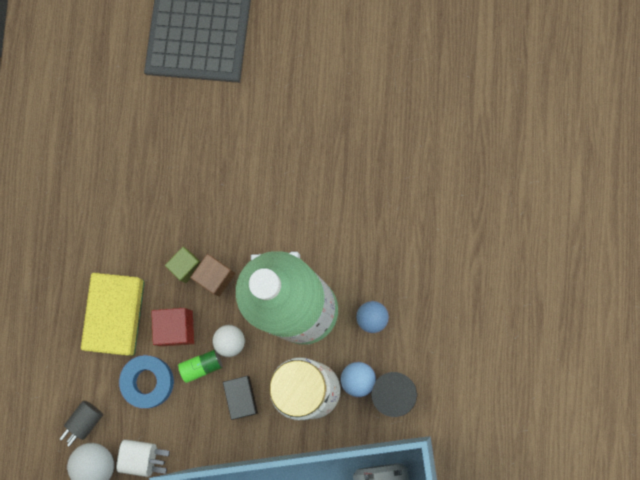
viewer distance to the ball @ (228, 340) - 1.39 metres
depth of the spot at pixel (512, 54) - 1.45 metres
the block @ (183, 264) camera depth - 1.42 metres
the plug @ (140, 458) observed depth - 1.39 metres
